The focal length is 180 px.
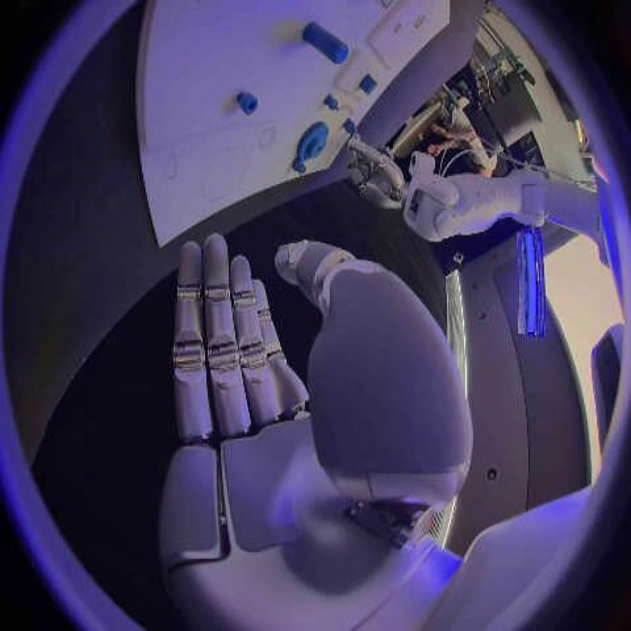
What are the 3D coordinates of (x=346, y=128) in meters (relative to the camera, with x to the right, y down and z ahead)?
(0.066, -0.277, 0.255)

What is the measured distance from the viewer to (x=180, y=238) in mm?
186

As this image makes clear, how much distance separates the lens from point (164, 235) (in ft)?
0.489

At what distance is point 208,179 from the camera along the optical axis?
0.149 meters

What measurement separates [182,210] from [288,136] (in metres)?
0.156

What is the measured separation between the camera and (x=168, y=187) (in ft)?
0.370

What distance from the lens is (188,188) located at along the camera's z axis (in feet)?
0.442

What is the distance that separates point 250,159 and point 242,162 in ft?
0.038

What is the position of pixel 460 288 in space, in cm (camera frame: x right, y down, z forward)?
(207.1, -29.3, 191.5)

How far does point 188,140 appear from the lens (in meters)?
0.095

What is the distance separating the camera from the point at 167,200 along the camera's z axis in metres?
0.122

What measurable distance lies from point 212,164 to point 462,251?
3.179 metres

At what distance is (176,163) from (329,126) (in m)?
0.247

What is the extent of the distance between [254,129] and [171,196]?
10.1 cm

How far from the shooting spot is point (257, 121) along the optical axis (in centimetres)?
13.6

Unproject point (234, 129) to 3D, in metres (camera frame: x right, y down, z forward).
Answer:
(-0.073, -0.142, 0.124)

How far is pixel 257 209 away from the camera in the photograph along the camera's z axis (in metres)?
0.306
